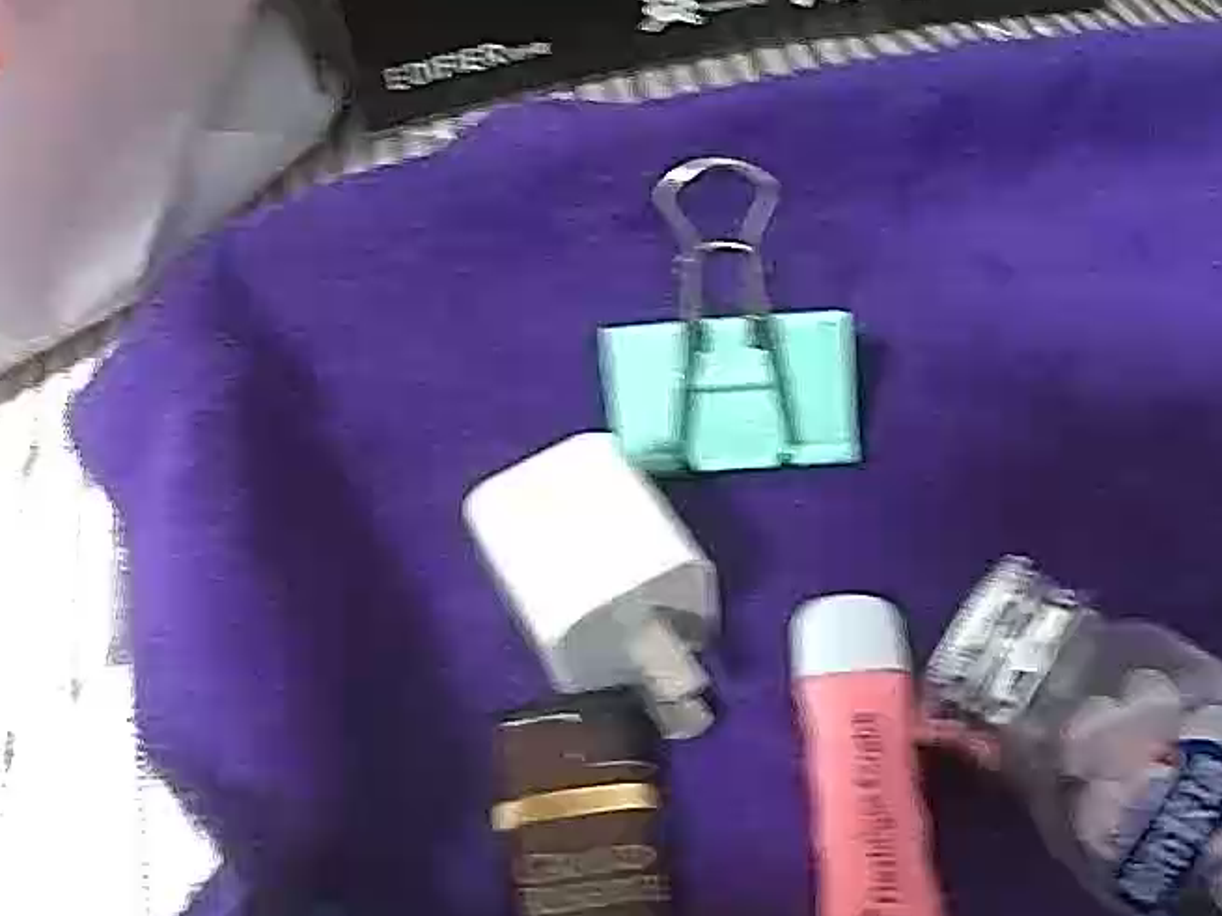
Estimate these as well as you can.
Q: Taking error as where the robot ended minus where it should be, in image x increasing rightward: if it should be at the pink tube but ended at the white charger, is the error positive or negative?
a) negative
b) positive
A: a) negative
Q: Which of the image's two halves, left or right, should you print if you want the pink tube in the print?
a) right
b) left
A: a) right
Q: Pushing the purple cloth at pixel (1137, 181) from its left side in the image, would it travel toward the edge or the middle of the photo?
a) the middle
b) the edge
A: b) the edge
